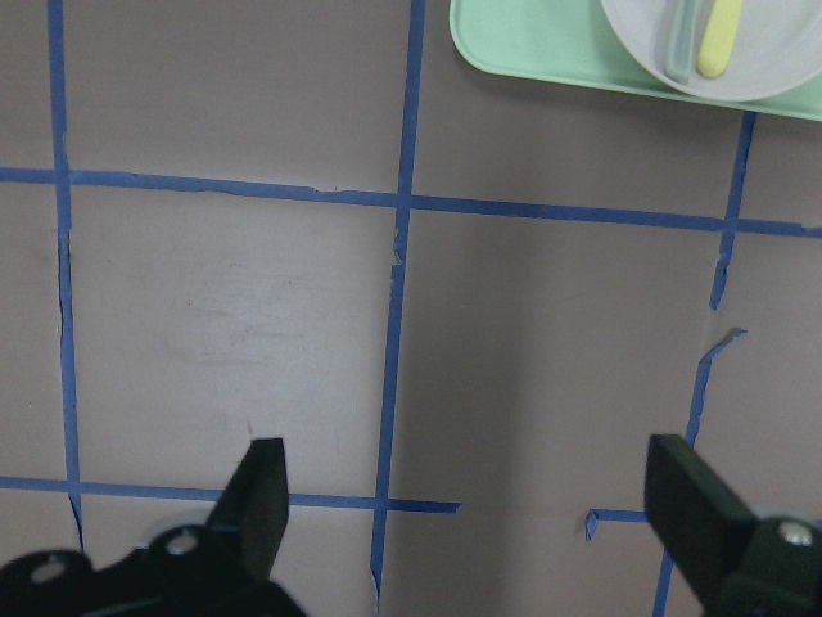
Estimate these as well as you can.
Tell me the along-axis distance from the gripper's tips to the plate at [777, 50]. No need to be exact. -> 29 cm.
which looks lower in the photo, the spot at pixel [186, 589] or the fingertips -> The spot at pixel [186, 589].
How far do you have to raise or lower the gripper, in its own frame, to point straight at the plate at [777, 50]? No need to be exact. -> 16 cm up.
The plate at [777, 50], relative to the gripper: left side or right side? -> Right.
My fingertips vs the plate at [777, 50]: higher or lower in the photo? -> Lower.
